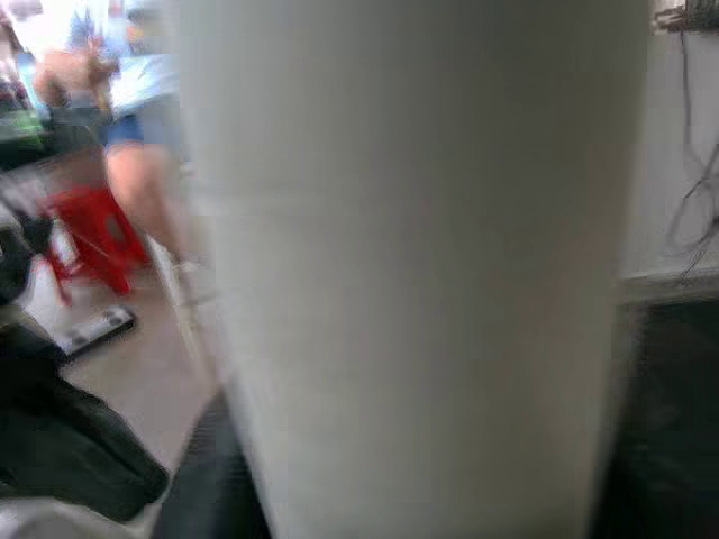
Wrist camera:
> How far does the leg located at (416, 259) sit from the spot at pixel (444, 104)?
0.016 meters
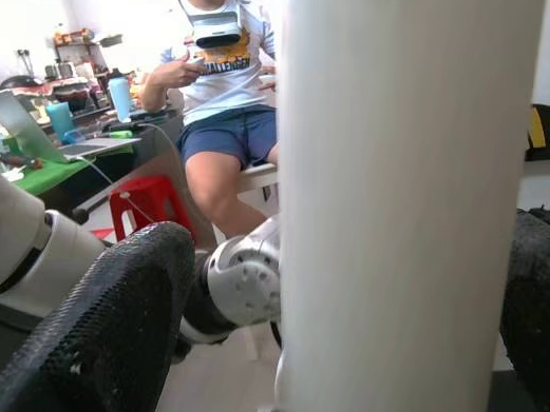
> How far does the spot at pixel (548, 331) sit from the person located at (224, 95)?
1.165 meters
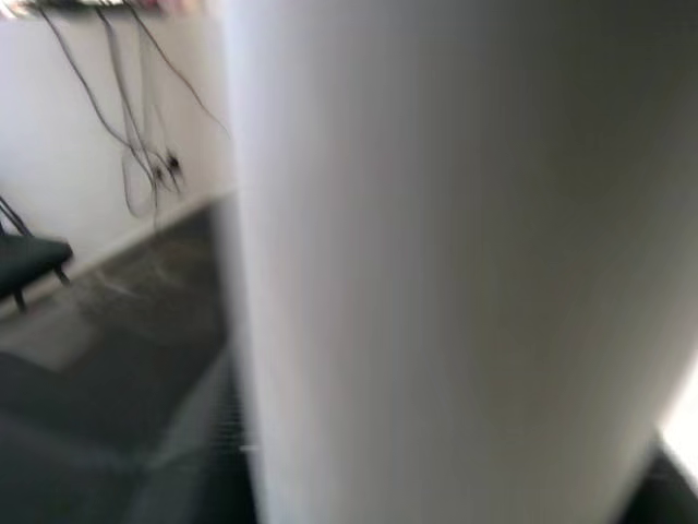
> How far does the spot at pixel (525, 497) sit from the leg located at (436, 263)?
0.039 meters
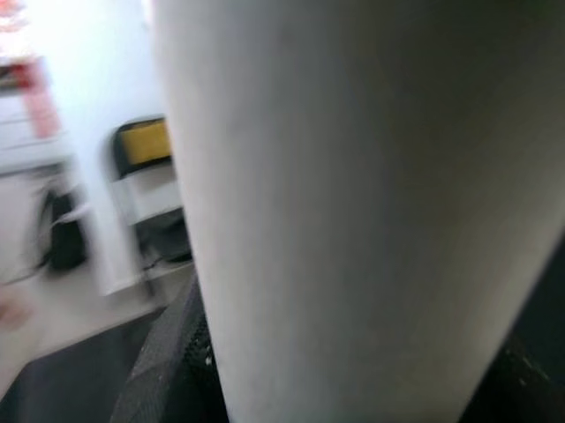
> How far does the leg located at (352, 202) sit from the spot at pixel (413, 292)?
0.017 meters
